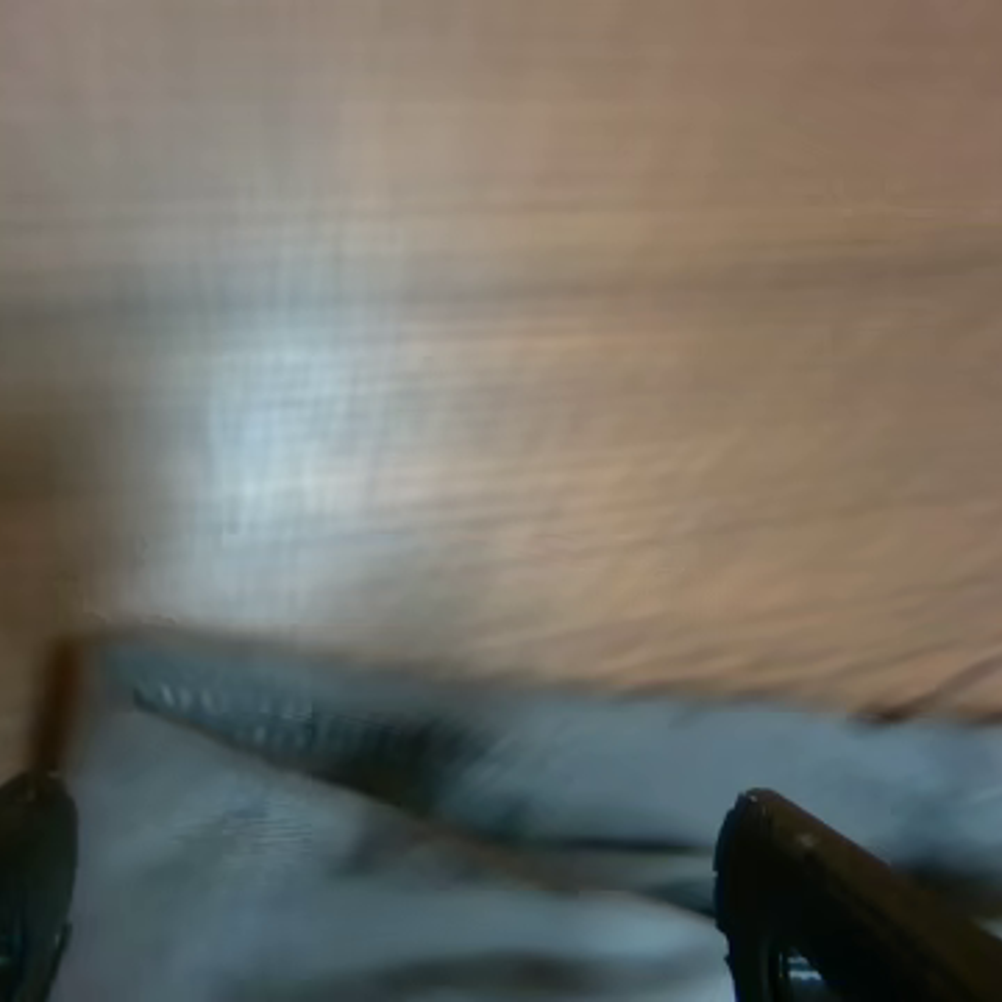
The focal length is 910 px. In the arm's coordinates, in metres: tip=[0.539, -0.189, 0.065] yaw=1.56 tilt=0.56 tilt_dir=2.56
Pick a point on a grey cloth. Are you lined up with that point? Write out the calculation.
Grey cloth: at (374, 836)
Going straight down, the gripper lands at: (274, 694)
Error right in the image ≈ 0.018 m
Error up in the image ≈ -0.028 m
Image right, in the arm's axes = (cos(yaw), sin(yaw)) = (cos(1.56), sin(1.56)) = (0.011, 1.000)
Image up, in the arm's axes = (-sin(yaw), cos(yaw)) = (-1.000, 0.011)
Move = error right × image right + error up × image up = 0.018 × (0.011, 1.000) + (-0.028) × (-1.000, 0.011) = (0.028, 0.018) m
Target = tip + move = (0.539, -0.189) + (0.028, 0.018) = (0.567, -0.171) m
Distance to move = √(0.028² + 0.018²) = 0.033 m
Lined up (within 0.02 m)? 0.033 ≥ 0.02, so no
